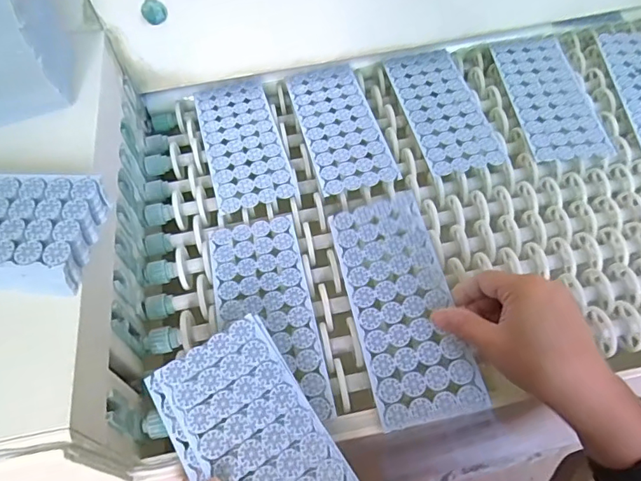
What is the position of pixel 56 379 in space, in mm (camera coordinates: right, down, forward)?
(-159, 84, 300)

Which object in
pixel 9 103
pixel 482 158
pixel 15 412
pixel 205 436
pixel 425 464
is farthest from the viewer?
pixel 425 464

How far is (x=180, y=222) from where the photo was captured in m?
0.500

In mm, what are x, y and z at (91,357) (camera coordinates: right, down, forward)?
(-152, 78, 330)

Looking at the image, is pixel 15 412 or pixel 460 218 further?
pixel 460 218

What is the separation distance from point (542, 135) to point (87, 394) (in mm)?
472

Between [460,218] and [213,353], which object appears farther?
[460,218]

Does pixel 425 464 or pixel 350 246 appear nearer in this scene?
pixel 350 246

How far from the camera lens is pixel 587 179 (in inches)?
19.66

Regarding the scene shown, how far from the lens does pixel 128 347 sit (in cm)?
39.7

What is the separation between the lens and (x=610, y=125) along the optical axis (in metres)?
0.527

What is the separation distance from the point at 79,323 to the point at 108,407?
65 millimetres

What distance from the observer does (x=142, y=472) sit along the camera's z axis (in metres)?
0.360

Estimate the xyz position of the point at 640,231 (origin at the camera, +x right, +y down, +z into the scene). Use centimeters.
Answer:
(28.8, -0.8, 44.9)

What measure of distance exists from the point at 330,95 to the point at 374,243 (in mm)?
218

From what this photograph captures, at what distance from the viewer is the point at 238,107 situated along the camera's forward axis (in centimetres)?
56.8

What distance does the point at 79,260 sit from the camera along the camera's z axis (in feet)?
1.109

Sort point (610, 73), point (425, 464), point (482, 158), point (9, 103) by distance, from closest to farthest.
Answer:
point (9, 103)
point (482, 158)
point (610, 73)
point (425, 464)

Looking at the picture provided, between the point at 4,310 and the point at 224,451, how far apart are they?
0.550 feet

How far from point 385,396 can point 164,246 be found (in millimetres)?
256

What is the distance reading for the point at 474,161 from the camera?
0.497m

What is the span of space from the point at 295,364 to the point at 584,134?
374 mm

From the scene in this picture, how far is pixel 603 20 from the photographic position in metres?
0.632
